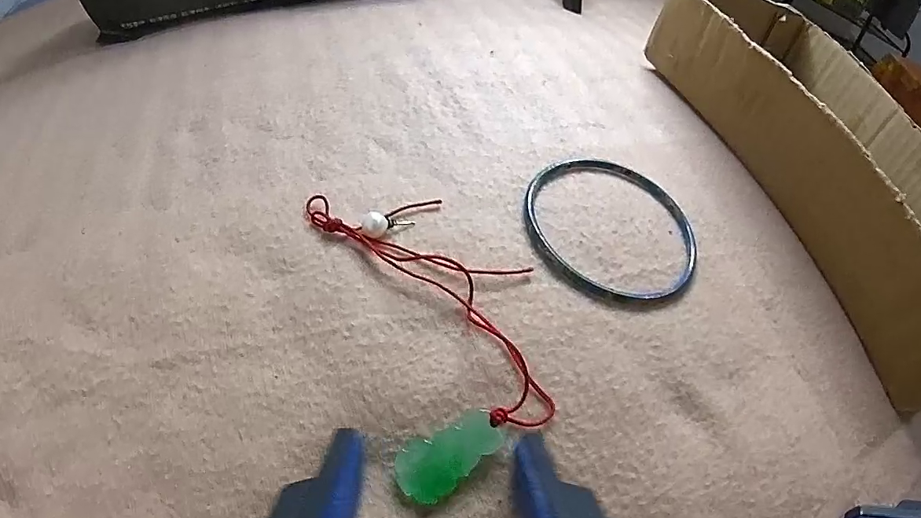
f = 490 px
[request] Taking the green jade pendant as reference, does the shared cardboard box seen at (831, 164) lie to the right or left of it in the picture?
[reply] Right
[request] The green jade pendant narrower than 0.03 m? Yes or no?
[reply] Yes
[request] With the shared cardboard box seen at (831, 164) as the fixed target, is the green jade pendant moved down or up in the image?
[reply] Up
